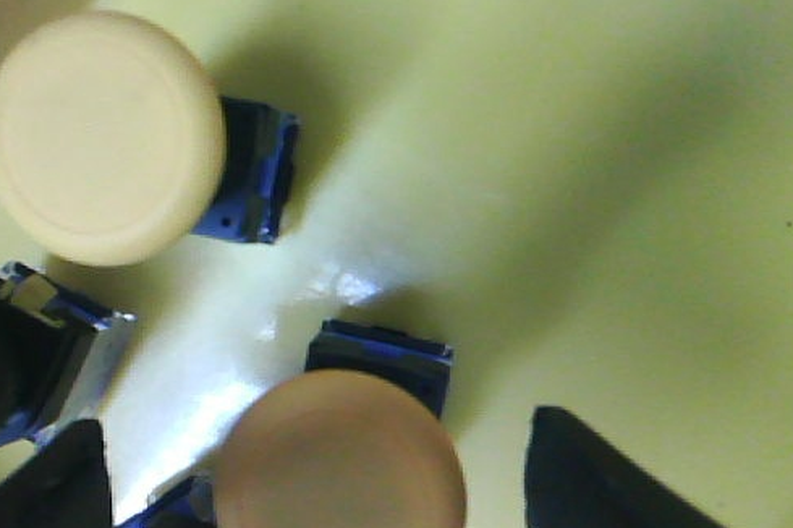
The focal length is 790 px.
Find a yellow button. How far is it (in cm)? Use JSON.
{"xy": [101, 127], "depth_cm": 12.5}
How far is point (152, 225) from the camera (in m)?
0.125
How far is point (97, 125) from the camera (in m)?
0.125
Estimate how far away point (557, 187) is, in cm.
18.9
